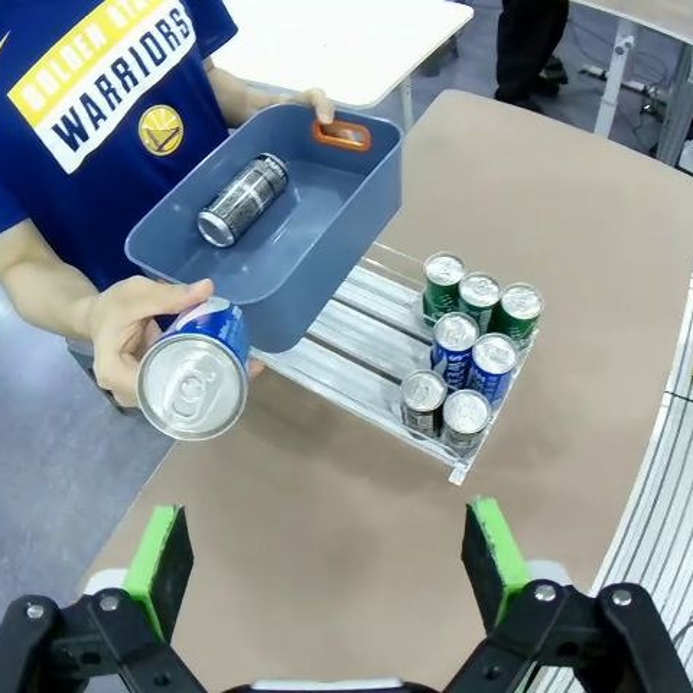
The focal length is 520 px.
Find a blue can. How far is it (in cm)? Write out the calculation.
Location: (456, 332)
Opposite edges: (434, 344), (470, 353)
Span in pixels = sqrt((470 - 434)**2 + (353 - 344)**2) = 37 px
True span ~ 4.3 cm
Distance = focal length * true span / span in pixels = 520 * 4.3 / 37 = 60.4 cm
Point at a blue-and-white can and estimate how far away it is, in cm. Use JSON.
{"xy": [192, 378], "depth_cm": 27.4}
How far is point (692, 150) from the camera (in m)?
1.622
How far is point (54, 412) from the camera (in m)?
1.842
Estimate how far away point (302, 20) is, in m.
1.275
